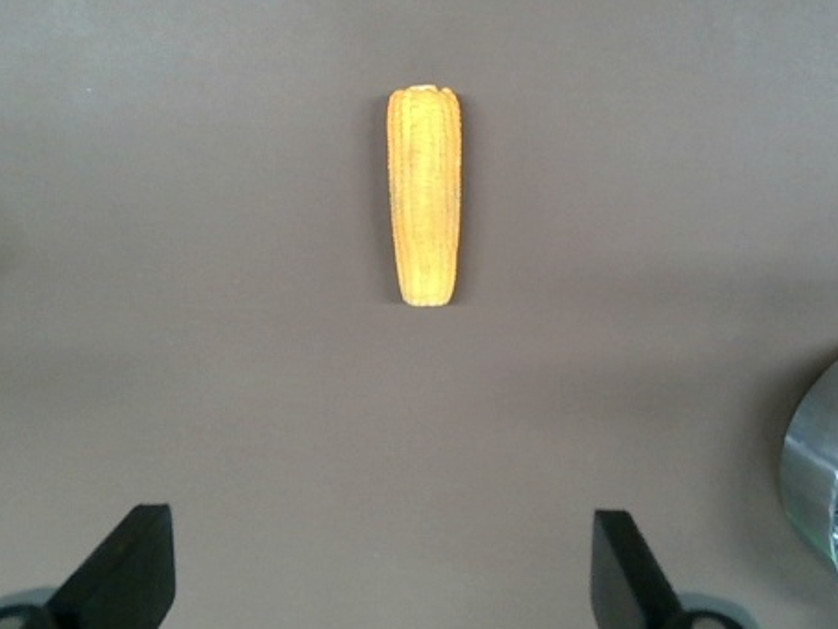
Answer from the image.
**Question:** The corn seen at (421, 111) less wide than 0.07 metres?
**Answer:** Yep.

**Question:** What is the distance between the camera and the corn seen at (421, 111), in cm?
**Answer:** It's 47.6 centimetres away.

